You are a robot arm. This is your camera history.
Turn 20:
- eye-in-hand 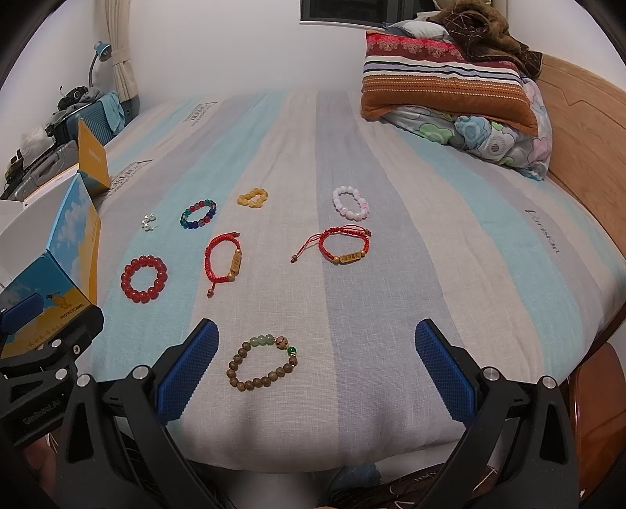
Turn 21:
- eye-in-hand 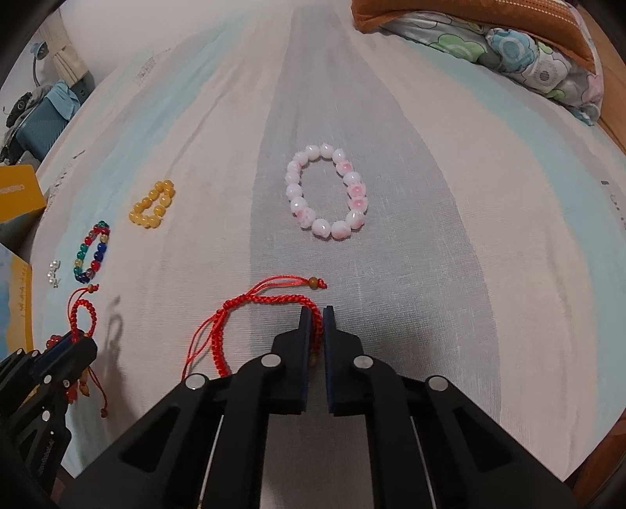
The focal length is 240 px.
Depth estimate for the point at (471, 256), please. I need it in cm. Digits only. 13.5
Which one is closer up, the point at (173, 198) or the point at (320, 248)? point at (320, 248)
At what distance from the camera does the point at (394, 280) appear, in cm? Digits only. 13.2
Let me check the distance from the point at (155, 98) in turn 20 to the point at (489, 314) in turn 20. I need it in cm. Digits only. 162.9
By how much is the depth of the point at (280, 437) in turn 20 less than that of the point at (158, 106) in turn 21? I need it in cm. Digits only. 14.9
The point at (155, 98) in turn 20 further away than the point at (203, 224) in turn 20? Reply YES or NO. YES.
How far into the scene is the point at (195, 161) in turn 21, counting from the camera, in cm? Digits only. 19.6
